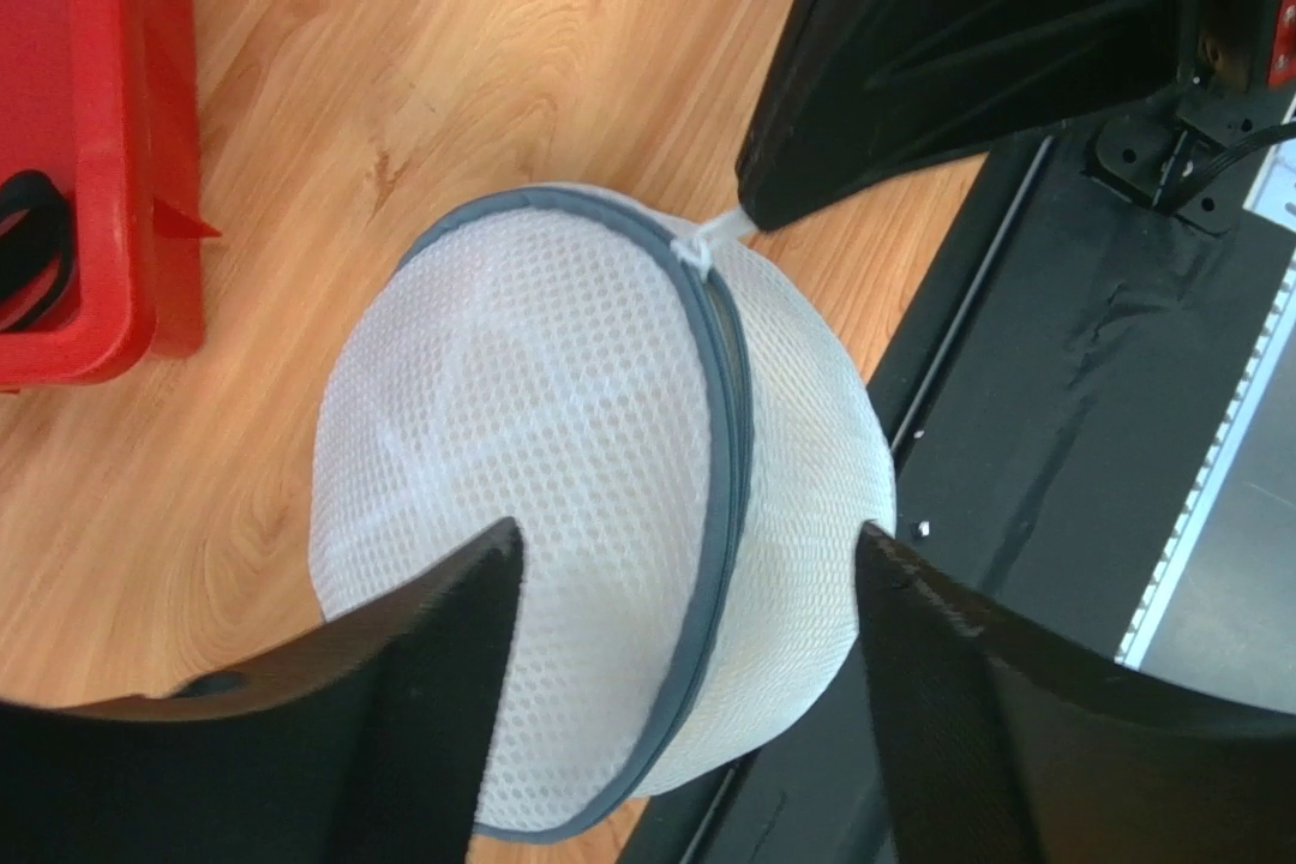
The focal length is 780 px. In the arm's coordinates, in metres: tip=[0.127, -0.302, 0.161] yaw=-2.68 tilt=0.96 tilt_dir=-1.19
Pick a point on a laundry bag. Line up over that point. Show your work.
Laundry bag: at (598, 382)
Where the gripper would land: (681, 535)
Gap right in the image ≈ -0.018 m
Gap up in the image ≈ 0.033 m
Image right, in the arm's axes = (cos(yaw), sin(yaw)) = (cos(-2.68), sin(-2.68)) = (-0.895, -0.445)
Image up, in the arm's axes = (-sin(yaw), cos(yaw)) = (0.445, -0.895)
Move = gap right * image right + gap up * image up = -0.018 * (-0.895, -0.445) + 0.033 * (0.445, -0.895) = (0.031, -0.022) m
Target = tip + move = (0.127, -0.302) + (0.031, -0.022) = (0.158, -0.324) m
Length of the move = sqrt(0.031^2 + (-0.022)^2) = 0.038 m
Lined up before the move (within 0.02 m)? 0.038 >= 0.02, so no
